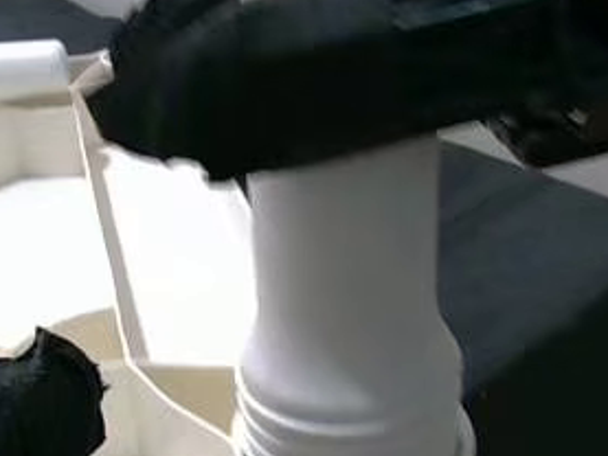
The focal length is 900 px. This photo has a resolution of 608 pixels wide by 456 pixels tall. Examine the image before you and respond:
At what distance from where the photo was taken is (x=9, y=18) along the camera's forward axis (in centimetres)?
75.0

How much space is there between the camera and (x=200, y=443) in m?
0.200

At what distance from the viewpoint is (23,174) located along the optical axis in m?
0.409

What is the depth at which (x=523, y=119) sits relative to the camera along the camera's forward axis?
146mm
